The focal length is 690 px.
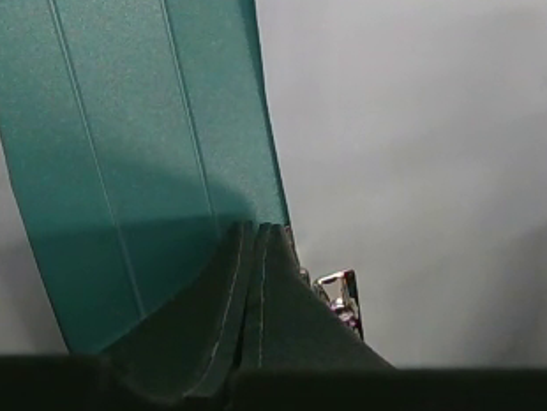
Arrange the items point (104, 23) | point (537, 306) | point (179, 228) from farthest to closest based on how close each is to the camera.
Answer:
point (537, 306) → point (179, 228) → point (104, 23)

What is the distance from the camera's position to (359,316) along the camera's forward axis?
0.567 feet

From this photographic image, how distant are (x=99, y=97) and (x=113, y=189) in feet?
0.060

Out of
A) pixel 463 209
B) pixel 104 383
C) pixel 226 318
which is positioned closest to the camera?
pixel 104 383

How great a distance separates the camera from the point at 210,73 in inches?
5.32

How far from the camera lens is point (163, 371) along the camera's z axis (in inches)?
2.93

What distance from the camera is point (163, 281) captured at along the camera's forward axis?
0.145 metres

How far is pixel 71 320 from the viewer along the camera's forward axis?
13.8cm

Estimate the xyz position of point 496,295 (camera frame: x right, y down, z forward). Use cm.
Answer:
(6.3, 2.5, 19.6)

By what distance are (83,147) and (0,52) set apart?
0.074 feet

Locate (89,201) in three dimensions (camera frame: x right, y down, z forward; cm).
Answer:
(-3.5, -0.1, 13.2)

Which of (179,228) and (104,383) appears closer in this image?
(104,383)

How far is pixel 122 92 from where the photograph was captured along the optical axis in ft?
0.421

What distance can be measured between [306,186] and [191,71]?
3.8cm

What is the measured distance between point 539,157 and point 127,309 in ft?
0.384

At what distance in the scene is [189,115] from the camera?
0.136m

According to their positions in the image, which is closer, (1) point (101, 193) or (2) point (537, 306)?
(1) point (101, 193)

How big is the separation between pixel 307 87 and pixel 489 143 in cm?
5.8

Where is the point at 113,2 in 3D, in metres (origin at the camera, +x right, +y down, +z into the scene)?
(-0.029, -0.037, 0.122)

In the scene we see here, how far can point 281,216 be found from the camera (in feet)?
0.506

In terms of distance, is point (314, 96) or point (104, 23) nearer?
point (104, 23)

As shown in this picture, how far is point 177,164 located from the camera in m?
0.138

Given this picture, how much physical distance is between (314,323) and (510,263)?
12.0 centimetres
